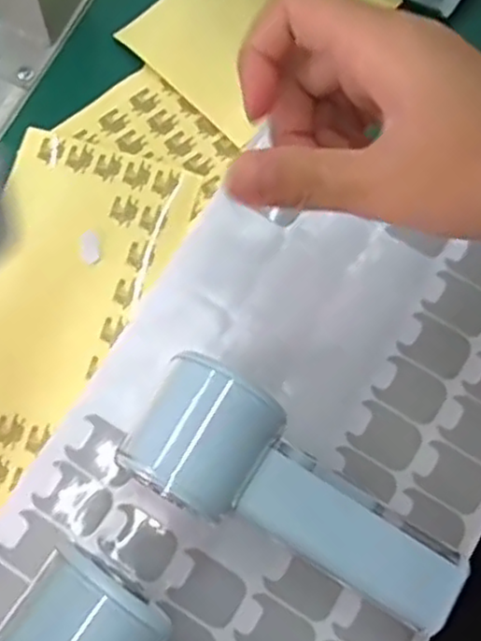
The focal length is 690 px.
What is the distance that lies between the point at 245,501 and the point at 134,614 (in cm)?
6.6

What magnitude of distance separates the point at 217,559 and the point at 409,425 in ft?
0.375

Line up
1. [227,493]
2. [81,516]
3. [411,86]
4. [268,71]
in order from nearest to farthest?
[411,86], [268,71], [227,493], [81,516]

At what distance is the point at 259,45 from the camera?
241 millimetres

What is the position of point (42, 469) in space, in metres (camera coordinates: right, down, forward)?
(-0.095, 0.071, 0.324)

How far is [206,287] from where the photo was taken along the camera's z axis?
0.350 meters

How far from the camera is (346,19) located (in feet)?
0.724

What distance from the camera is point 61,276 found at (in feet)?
1.208

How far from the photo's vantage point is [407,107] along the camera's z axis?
216 mm

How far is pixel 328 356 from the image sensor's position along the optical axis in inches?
13.92

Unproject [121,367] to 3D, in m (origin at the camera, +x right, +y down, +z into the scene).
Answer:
(-0.060, 0.024, 0.342)

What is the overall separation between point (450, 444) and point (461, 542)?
46 mm

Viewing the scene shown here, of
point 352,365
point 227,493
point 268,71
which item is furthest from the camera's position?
point 352,365

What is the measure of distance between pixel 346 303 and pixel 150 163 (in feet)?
0.442

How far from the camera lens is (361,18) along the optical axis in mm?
219

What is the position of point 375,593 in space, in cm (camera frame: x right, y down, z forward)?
(5.8, 11.7, 30.0)

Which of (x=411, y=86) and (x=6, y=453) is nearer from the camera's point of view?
(x=411, y=86)

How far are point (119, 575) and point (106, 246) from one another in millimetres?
169

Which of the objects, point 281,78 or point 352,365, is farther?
point 352,365

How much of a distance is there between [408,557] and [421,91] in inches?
7.58

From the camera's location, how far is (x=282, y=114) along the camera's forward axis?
0.858 feet

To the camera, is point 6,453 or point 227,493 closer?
point 227,493

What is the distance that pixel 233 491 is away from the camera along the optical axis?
0.941 ft
